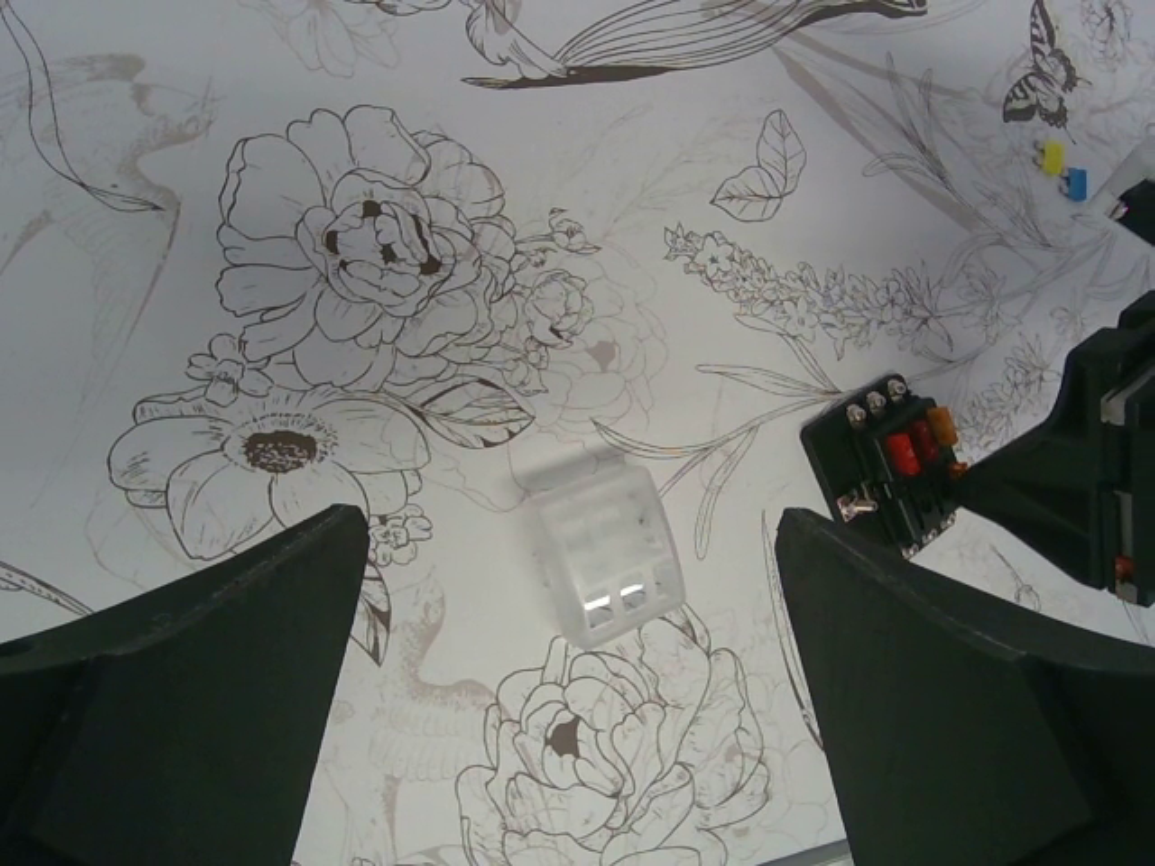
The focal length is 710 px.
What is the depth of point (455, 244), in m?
0.268
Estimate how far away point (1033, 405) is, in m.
0.399
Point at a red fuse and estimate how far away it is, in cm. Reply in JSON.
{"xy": [899, 450], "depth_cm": 31.8}
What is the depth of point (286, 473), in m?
0.240
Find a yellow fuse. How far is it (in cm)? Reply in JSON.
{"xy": [941, 419], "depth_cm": 32.9}
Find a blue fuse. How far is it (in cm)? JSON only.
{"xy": [1072, 184], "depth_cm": 42.1}
